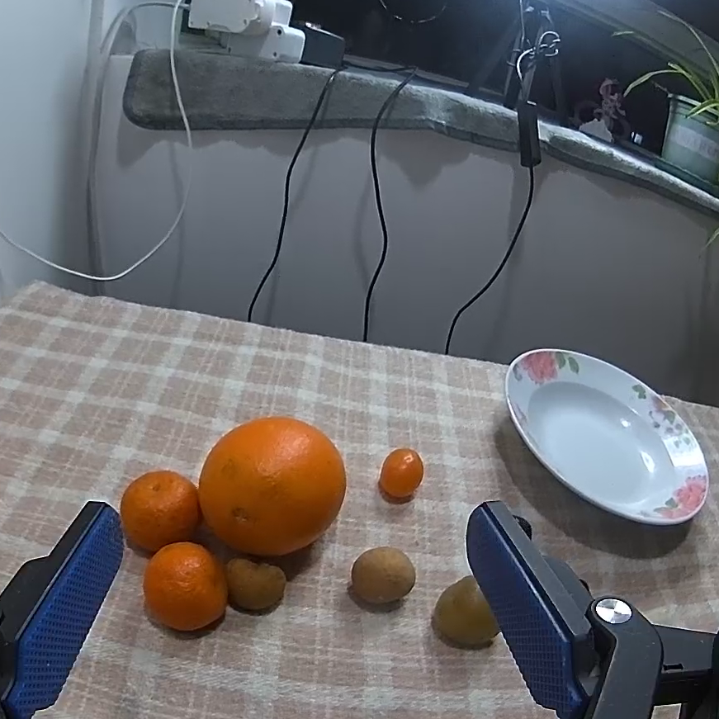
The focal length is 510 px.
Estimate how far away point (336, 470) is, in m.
0.223
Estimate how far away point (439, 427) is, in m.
0.329
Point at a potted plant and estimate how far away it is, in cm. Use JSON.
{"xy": [701, 139], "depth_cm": 45.5}
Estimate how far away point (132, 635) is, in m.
0.186
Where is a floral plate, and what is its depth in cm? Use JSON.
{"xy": [609, 438], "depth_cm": 33.3}
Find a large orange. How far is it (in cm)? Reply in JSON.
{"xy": [274, 479], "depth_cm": 20.3}
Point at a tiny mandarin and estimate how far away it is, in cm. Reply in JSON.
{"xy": [403, 468], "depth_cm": 26.8}
